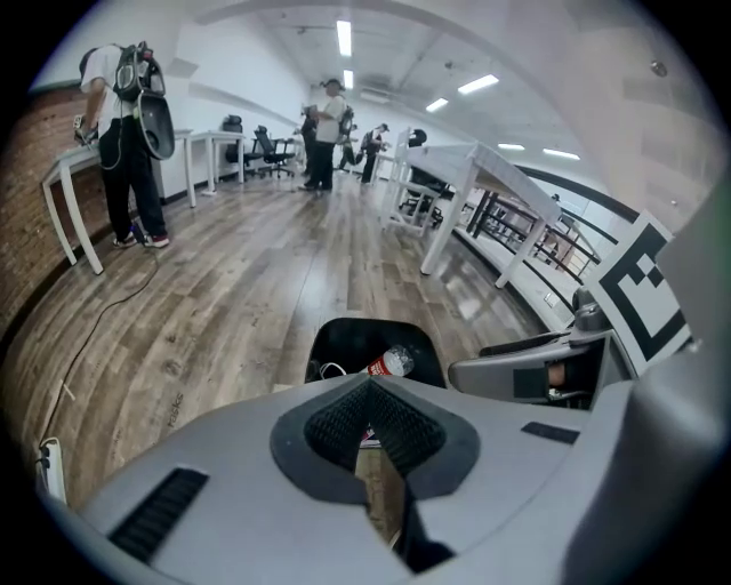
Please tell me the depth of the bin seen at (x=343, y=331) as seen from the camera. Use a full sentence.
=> The distance between the camera and the bin seen at (x=343, y=331) comes out to 338 mm.
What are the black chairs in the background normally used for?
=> They are normally used for sitting on, such as when working at a desk.
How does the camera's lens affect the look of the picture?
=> The wide fisheye-style view bends straight lines and leaves the corners of the picture dark.
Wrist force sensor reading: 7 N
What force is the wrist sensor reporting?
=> 7 N
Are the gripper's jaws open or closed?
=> The jaws look partly open, with their tips close together and a gap between them nearer the base.
